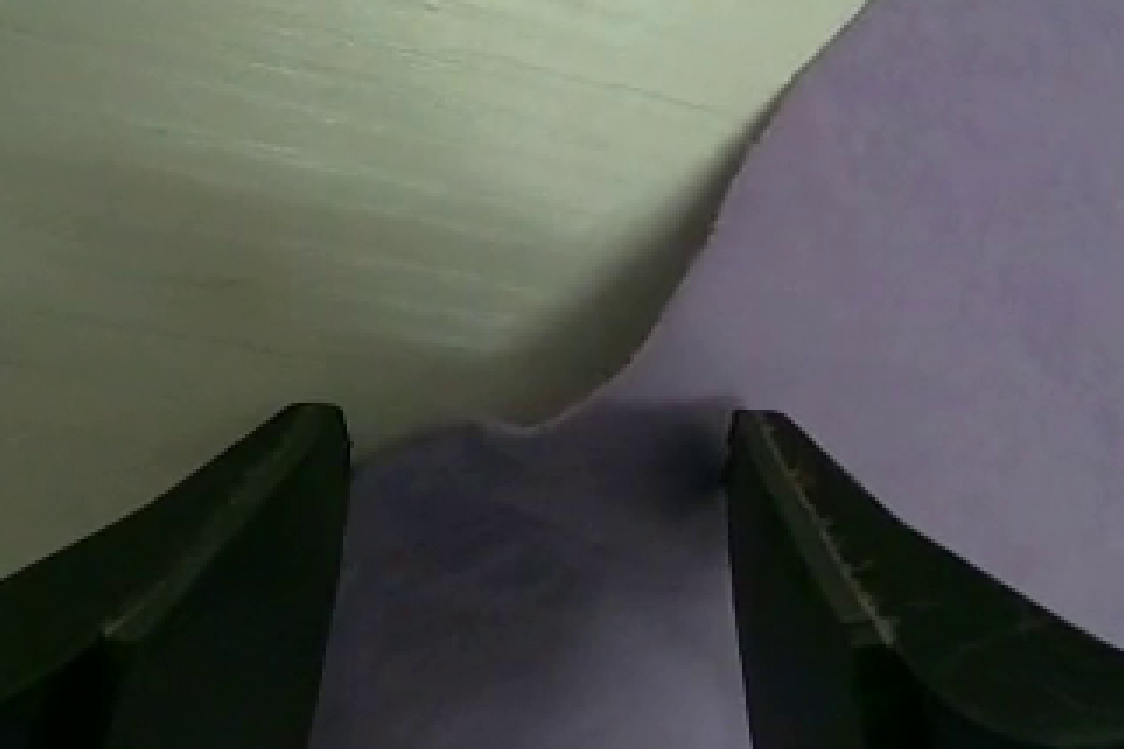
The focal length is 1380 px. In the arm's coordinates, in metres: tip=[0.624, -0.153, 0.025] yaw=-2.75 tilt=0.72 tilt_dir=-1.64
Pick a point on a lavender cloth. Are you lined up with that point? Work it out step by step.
Lavender cloth: at (1083, 250)
Going straight down, the gripper lands at: (505, 412)
Gap right in the image ≈ 0.078 m
Gap up in the image ≈ 0.013 m
Image right, in the arm's axes = (cos(yaw), sin(yaw)) = (cos(-2.75), sin(-2.75)) = (-0.924, -0.382)
Image up, in the arm's axes = (-sin(yaw), cos(yaw)) = (0.382, -0.924)
Move = gap right * image right + gap up * image up = 0.078 * (-0.924, -0.382) + 0.013 * (0.382, -0.924) = (-0.067, -0.042) m
New position = tip + move = (0.624, -0.153) + (-0.067, -0.042) = (0.557, -0.195) m
Length of the move = sqrt((-0.067)^2 + (-0.042)^2) = 0.079 m
Lined up (within 0.02 m)? 0.079 >= 0.02, so no
